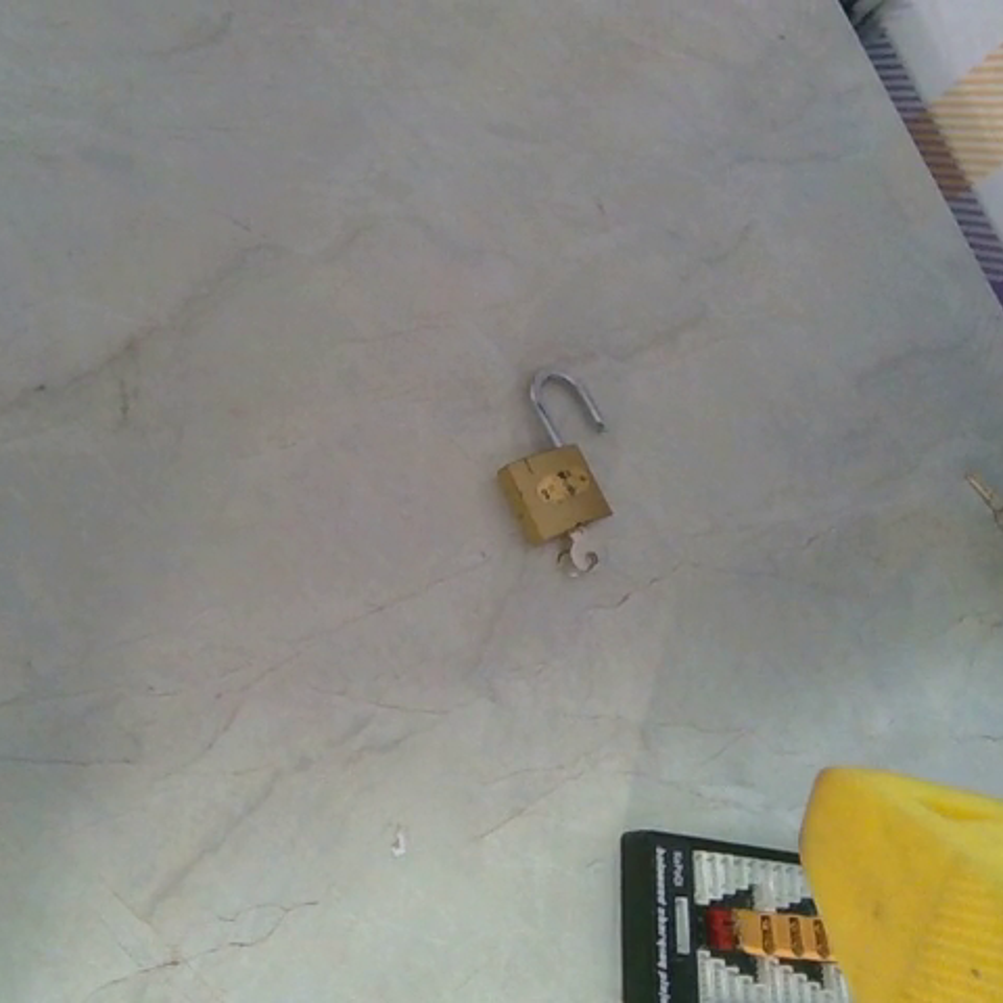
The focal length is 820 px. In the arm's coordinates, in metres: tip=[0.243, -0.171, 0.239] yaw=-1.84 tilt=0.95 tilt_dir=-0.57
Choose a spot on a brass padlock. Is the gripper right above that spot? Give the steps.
Brass padlock: at (552, 492)
Spot straight below the gripper: (140, 865)
Gap right in the image ≈ 0.162 m
Gap up in the image ≈ 0.157 m
Image right, in the arm's axes = (cos(yaw), sin(yaw)) = (cos(-1.84), sin(-1.84)) = (-0.266, -0.964)
Image up, in the arm's axes = (-sin(yaw), cos(yaw)) = (0.964, -0.266)
Move = gap right * image right + gap up * image up = 0.162 * (-0.266, -0.964) + 0.157 * (0.964, -0.266) = (0.108, -0.198) m
New position = tip + move = (0.243, -0.171) + (0.108, -0.198) = (0.351, -0.369) m
Distance to move = sqrt(0.108^2 + (-0.198)^2) = 0.226 m
Lined up (within 0.02 m)? 0.226 >= 0.02, so no
